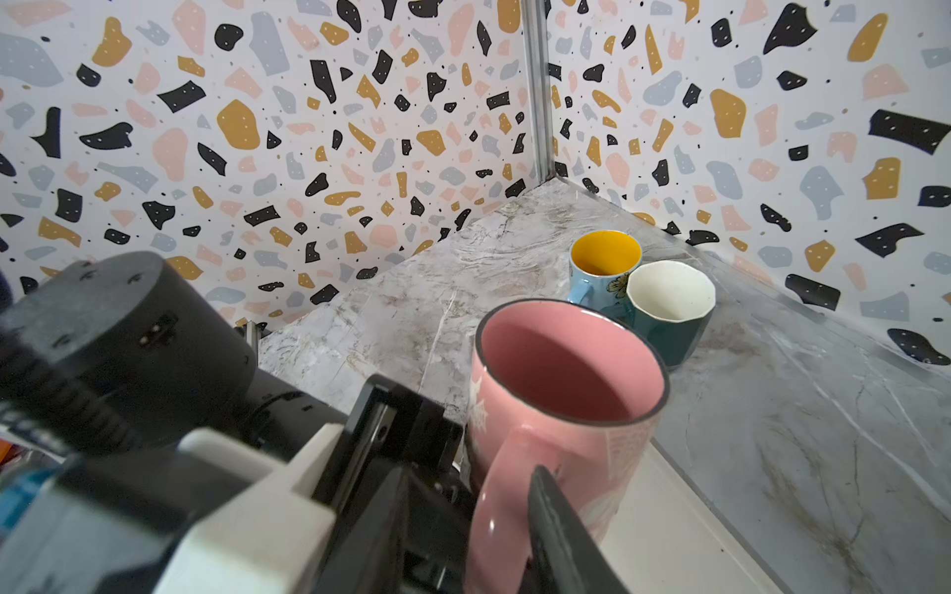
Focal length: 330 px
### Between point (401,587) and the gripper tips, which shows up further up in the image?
In the image, the gripper tips appear further up.

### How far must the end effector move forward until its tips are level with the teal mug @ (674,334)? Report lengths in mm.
Roughly 227 mm.

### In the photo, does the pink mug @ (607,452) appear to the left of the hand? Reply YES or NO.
NO.

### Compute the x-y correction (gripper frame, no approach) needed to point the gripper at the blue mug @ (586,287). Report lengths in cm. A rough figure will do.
The sideways and vertical offset from the gripper's axis to the blue mug @ (586,287) is 14 cm to the right and 9 cm down.

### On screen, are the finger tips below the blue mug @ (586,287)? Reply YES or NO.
YES.

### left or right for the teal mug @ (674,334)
Should be right.

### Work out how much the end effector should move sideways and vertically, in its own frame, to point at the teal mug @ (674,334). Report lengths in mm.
Move 217 mm to the right and 104 mm down.

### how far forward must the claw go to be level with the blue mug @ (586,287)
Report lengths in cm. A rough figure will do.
Around 30 cm to go.

